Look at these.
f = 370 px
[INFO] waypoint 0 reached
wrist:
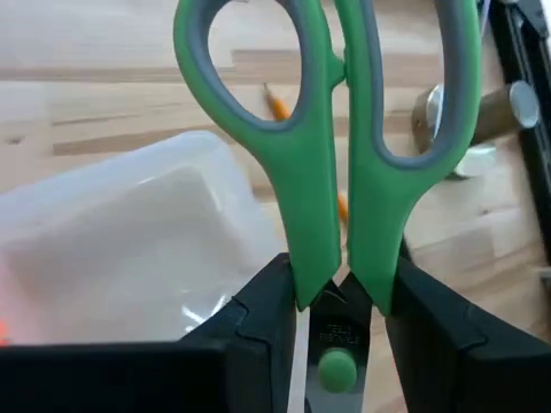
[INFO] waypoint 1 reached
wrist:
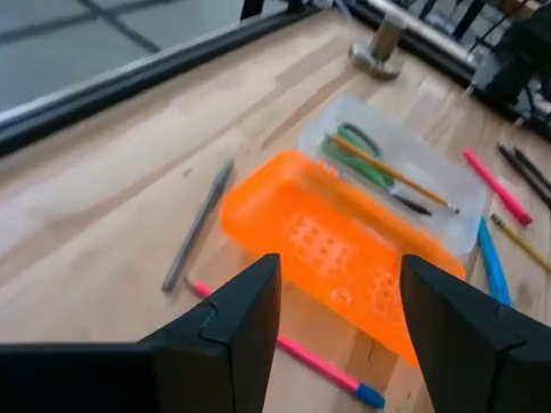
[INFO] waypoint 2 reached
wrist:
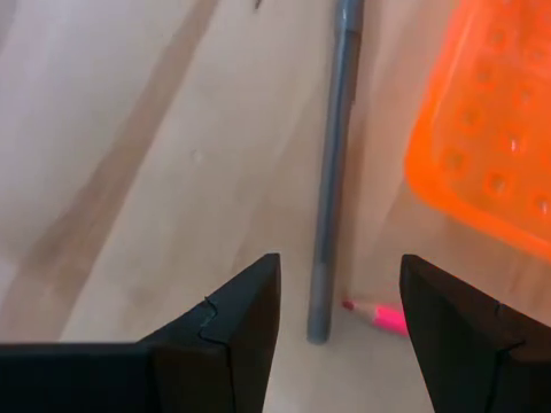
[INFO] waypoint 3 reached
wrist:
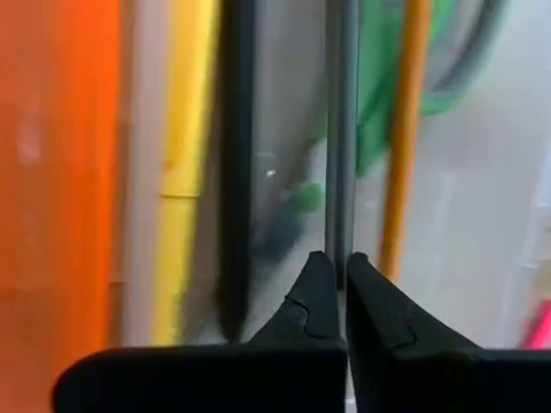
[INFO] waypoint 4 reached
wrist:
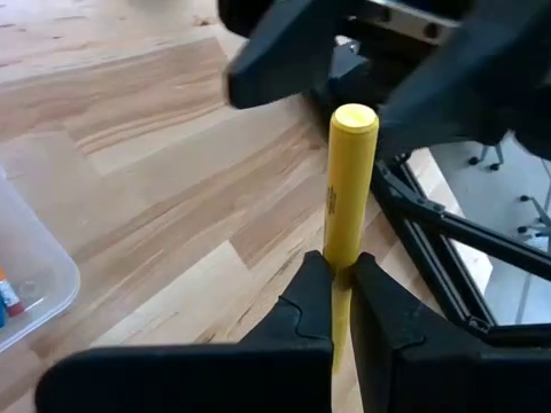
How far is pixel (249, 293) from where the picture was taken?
32.1 cm
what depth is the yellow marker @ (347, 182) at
8.6 cm
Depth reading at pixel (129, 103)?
30.7 cm
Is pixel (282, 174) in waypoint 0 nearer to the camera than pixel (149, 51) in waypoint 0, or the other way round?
pixel (282, 174) in waypoint 0
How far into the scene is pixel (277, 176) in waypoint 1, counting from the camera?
38.1 cm
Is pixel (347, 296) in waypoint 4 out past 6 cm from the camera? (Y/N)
Y
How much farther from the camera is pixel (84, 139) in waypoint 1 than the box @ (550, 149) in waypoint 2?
24.0 cm
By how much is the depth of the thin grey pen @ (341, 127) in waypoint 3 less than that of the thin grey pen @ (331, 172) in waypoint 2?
3.1 cm
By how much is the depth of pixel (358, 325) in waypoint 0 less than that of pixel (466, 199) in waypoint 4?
241.4 cm
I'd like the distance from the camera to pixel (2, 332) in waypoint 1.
25.2 cm
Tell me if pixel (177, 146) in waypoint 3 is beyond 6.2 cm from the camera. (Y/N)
Y
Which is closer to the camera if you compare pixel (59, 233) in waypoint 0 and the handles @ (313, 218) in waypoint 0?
the handles @ (313, 218) in waypoint 0
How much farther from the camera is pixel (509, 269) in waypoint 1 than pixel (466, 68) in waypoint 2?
28.3 cm
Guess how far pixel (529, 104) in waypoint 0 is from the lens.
29.0 cm
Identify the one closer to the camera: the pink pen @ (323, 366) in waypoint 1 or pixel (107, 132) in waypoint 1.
the pink pen @ (323, 366) in waypoint 1
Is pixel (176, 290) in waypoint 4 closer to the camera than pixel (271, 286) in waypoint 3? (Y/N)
N
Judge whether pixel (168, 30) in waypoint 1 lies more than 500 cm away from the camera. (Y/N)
N
